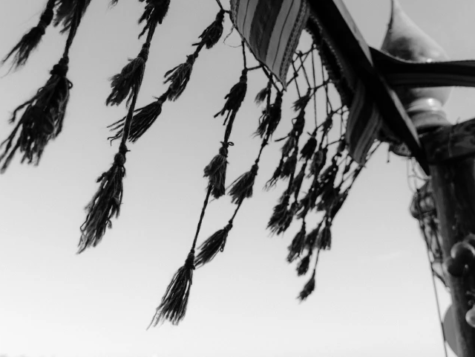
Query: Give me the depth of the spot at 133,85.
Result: around 0.536 m
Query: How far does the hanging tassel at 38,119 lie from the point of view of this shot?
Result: around 0.427 m
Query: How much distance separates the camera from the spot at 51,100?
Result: around 0.438 m
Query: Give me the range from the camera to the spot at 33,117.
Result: around 0.425 m
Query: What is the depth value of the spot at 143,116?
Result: around 0.594 m
